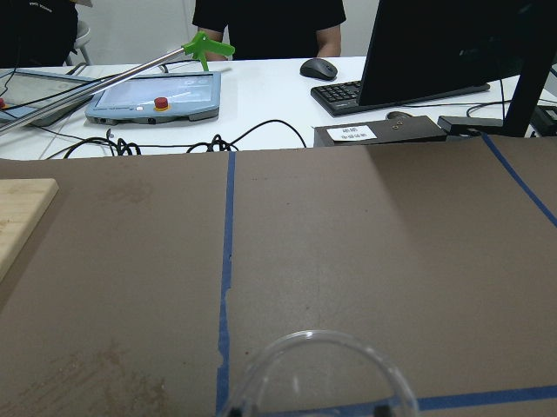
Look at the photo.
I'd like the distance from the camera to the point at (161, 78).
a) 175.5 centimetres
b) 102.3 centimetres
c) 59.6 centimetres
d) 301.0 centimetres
b
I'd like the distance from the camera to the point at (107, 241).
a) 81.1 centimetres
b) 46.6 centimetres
b
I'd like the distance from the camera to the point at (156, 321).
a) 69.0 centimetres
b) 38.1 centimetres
b
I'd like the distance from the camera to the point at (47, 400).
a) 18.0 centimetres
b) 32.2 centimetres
b
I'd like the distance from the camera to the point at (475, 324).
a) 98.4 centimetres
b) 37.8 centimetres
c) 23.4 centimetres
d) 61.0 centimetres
b
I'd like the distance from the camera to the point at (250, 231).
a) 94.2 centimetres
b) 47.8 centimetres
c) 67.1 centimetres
b
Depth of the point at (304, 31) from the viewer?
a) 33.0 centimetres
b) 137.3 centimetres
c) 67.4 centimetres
b
